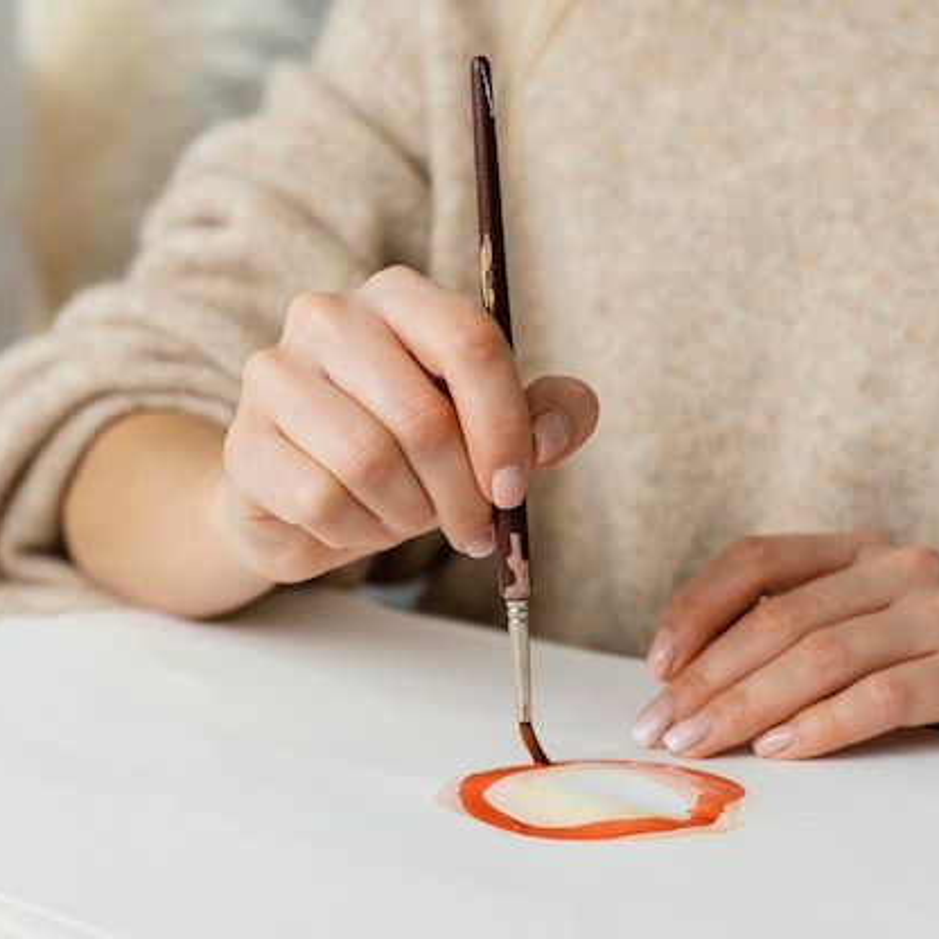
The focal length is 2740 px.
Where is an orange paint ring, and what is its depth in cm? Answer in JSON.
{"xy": [608, 829], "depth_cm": 69.9}
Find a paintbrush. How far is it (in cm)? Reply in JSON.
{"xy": [497, 308], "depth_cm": 74.1}
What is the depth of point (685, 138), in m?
0.990
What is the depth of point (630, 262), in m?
1.002
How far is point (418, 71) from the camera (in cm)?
103.4
